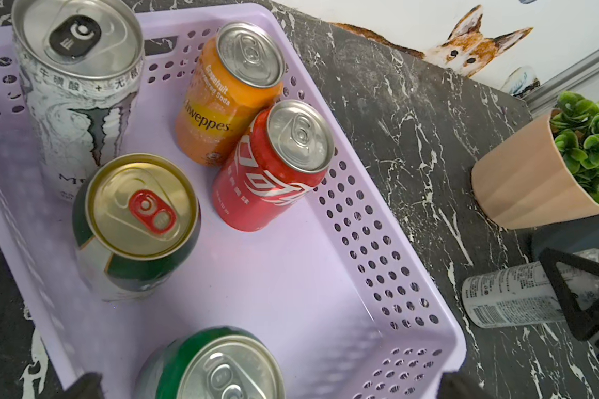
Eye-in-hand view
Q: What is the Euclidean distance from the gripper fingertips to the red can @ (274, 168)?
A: Something like 154 mm.
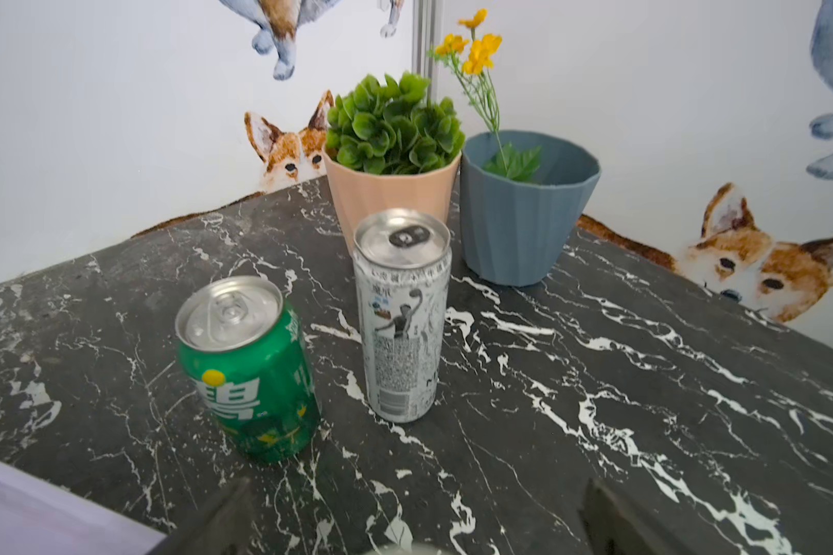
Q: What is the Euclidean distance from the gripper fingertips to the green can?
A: Something like 126 mm.
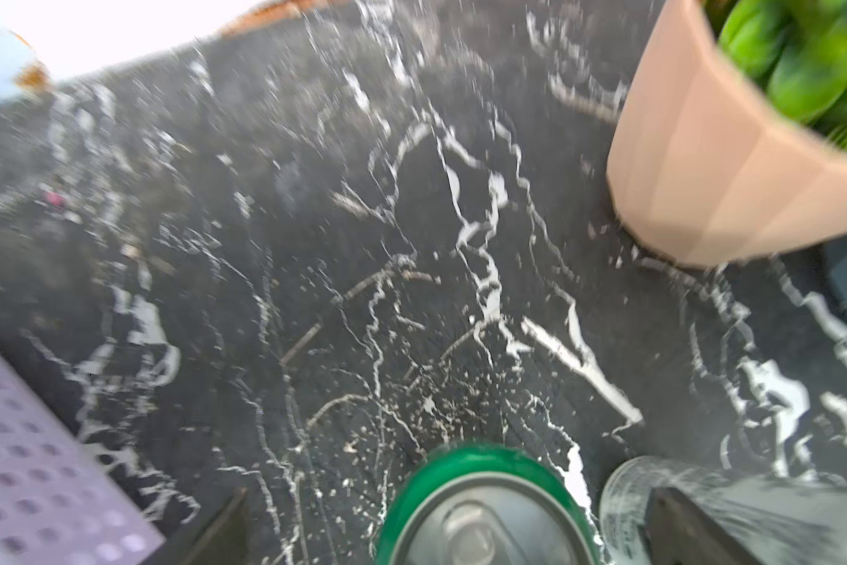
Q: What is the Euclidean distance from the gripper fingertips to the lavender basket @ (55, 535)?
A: Something like 162 mm.
